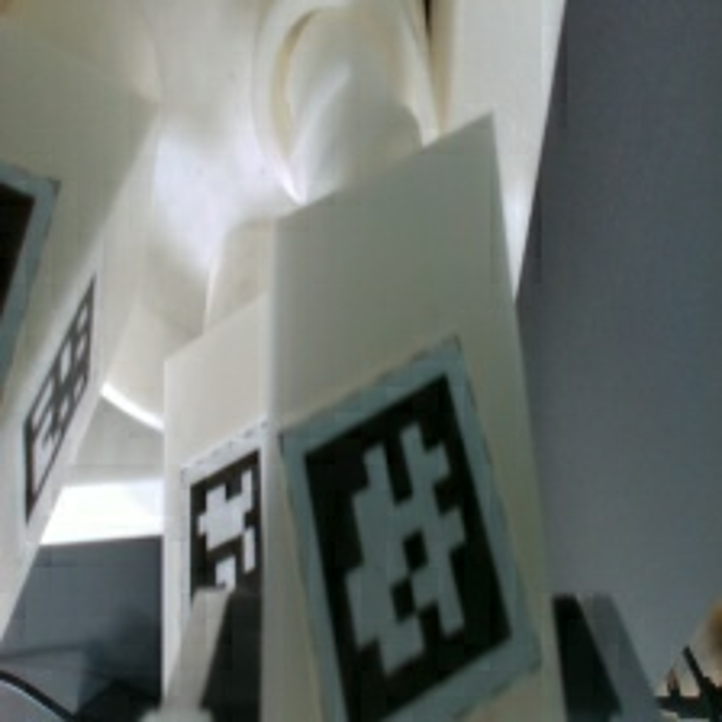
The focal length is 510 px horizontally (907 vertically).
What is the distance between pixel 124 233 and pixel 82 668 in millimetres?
264

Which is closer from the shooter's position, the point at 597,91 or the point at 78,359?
the point at 78,359

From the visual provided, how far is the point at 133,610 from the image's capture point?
276 mm

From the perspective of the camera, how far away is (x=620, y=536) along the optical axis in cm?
26.1

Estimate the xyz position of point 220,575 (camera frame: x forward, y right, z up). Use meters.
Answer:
(0.118, -0.034, -0.029)

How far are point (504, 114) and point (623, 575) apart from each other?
0.756ft

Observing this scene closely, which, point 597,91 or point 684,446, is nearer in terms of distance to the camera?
point 597,91

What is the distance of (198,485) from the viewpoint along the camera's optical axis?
0.126 metres

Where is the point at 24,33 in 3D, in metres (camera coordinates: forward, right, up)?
(0.095, -0.064, 0.034)

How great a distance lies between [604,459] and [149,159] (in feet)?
0.648

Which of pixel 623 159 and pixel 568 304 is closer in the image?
pixel 623 159

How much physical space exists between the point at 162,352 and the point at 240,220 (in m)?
0.036

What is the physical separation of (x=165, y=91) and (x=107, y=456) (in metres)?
0.081

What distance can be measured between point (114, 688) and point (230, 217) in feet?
0.813

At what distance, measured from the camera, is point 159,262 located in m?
0.153

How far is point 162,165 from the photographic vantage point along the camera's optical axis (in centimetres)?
13.8

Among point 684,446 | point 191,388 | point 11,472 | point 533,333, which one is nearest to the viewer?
point 11,472

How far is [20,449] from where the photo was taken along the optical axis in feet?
0.271

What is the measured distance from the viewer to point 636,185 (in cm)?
15.7

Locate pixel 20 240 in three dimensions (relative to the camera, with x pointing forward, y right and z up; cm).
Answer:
(8.2, -5.5, 1.0)

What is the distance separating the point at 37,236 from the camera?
8.3 cm

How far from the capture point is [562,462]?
226mm

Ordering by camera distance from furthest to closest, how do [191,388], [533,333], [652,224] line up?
[533,333], [652,224], [191,388]
